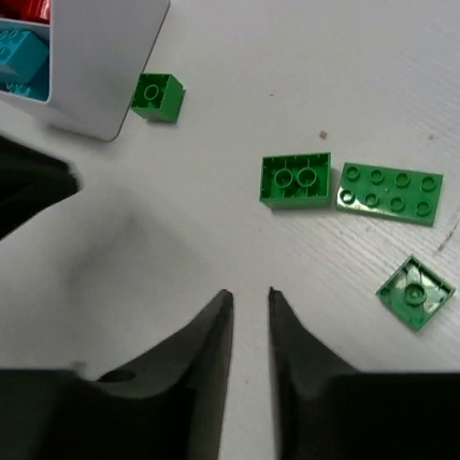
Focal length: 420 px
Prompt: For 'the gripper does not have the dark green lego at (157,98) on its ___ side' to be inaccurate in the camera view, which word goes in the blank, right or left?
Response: left

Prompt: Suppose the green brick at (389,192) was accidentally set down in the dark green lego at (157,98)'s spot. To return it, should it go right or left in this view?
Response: right

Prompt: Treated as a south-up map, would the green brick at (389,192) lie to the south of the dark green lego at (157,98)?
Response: no

